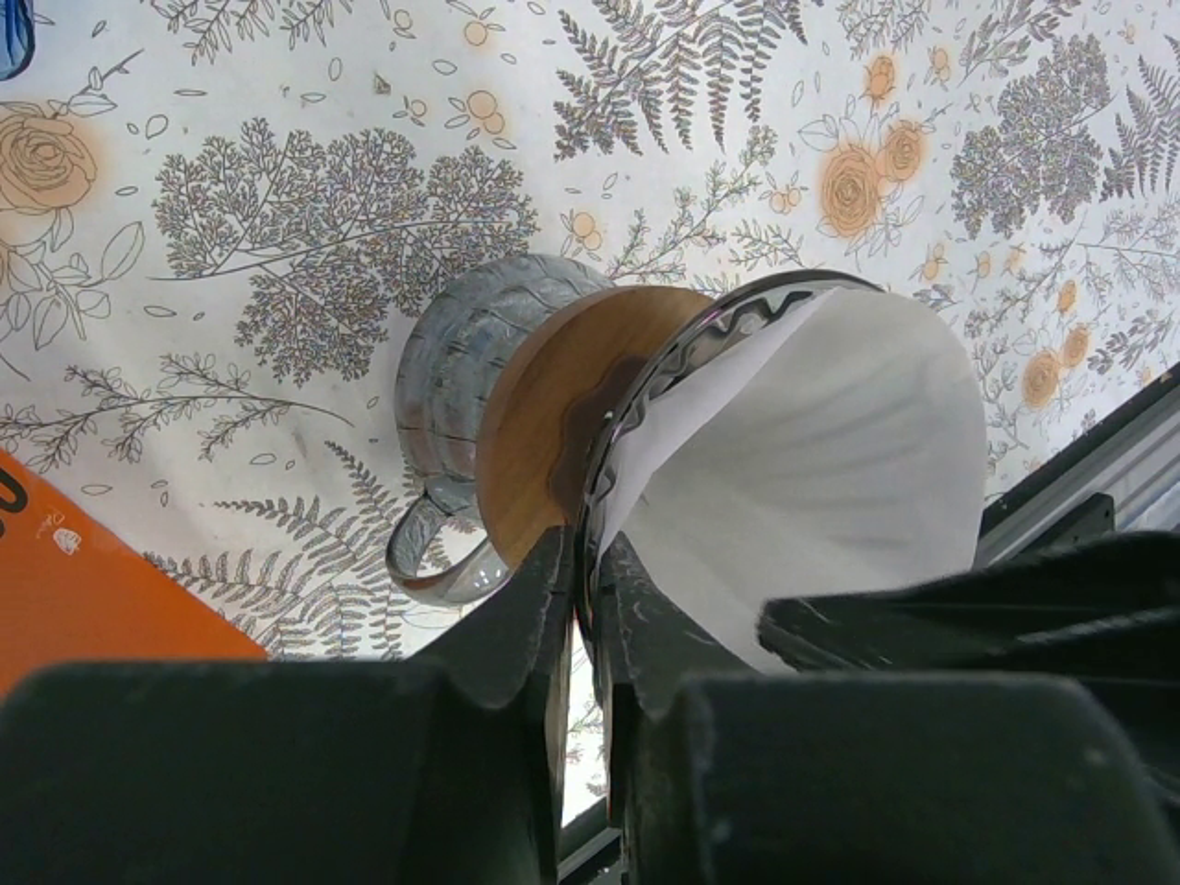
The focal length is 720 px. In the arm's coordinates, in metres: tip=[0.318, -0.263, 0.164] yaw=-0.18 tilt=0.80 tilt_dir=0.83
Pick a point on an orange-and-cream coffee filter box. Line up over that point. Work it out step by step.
Orange-and-cream coffee filter box: pixel (83, 598)
Going straight down, the gripper lands at: (494, 486)
Gap right in the picture ≈ -0.103 m
Gap up in the picture ≈ -0.038 m
Picture right, in the arm's axes = (cos(yaw), sin(yaw)) = (cos(-0.18), sin(-0.18)) = (0.984, -0.179)
Picture up, in the arm's axes = (-sin(yaw), cos(yaw)) = (0.179, 0.984)
Move = gap right * picture right + gap up * picture up = -0.103 * (0.984, -0.179) + (-0.038) * (0.179, 0.984) = (-0.108, -0.019) m
Target = tip + move = (0.318, -0.263) + (-0.108, -0.019) = (0.210, -0.282) m
Distance to move = sqrt((-0.108)^2 + (-0.019)^2) = 0.110 m
Already lined up (within 0.02 m)? 0.110 >= 0.02, so no
